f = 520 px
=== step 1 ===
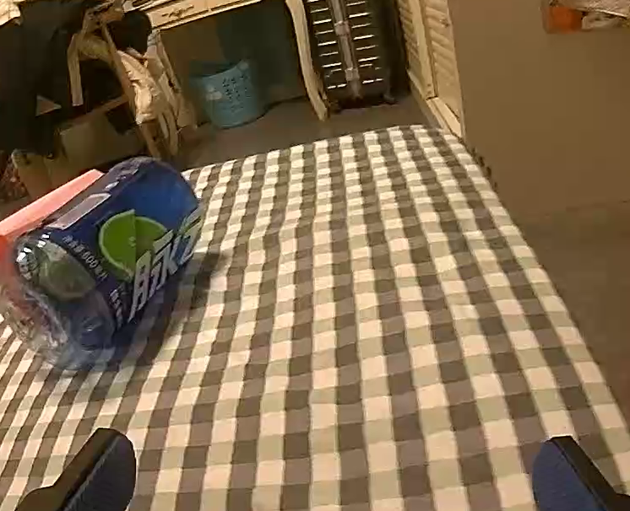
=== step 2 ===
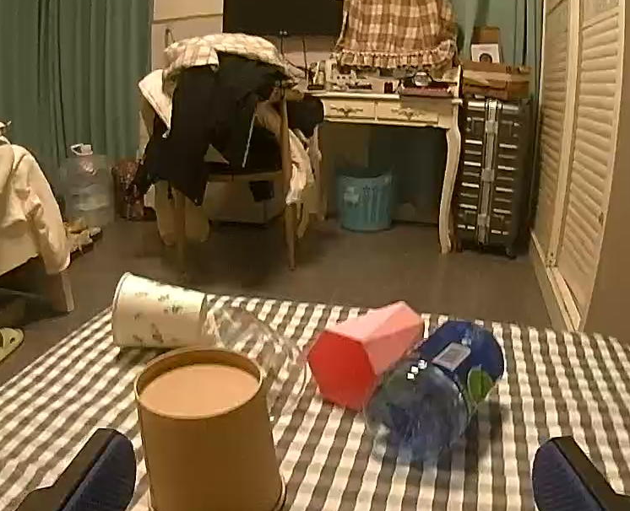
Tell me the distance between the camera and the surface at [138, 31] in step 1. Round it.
168 cm

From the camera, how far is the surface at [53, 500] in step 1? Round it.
8 cm

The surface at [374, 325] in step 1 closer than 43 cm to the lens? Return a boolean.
True

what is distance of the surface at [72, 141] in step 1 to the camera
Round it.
215 cm

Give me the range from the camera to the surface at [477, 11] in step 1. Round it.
91 cm

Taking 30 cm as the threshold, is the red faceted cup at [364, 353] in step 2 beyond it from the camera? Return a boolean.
True

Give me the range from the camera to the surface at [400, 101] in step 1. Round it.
213 cm

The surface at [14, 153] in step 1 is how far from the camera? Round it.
169 cm

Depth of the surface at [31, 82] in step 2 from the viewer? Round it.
305 cm

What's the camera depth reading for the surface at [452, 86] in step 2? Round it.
216 cm

